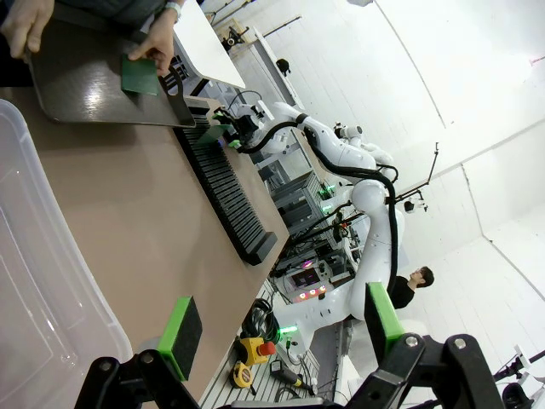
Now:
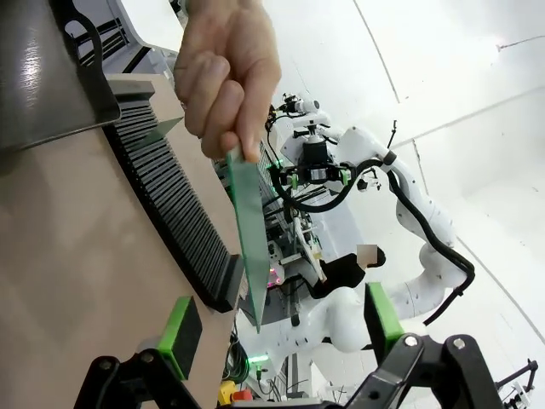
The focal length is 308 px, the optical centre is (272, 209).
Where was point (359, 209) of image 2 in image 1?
[412, 235]
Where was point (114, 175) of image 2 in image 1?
[181, 158]
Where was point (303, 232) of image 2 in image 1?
[351, 250]
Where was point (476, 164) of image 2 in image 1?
[524, 185]
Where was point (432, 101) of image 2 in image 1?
[476, 124]
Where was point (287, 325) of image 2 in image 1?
[314, 300]
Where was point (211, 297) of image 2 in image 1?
[245, 252]
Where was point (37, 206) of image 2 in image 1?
[132, 161]
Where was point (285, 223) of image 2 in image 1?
[334, 241]
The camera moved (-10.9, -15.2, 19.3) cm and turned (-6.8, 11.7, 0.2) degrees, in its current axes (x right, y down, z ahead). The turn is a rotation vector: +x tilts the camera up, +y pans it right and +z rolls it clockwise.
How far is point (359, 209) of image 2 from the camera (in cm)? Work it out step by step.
Same point in image 1: (412, 235)
Lens distortion: too large to triangulate
Estimated depth ≈ 457.2 cm
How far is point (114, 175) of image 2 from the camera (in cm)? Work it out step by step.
Same point in image 1: (181, 158)
Lens distortion: too large to triangulate
Estimated depth ≈ 45.0 cm
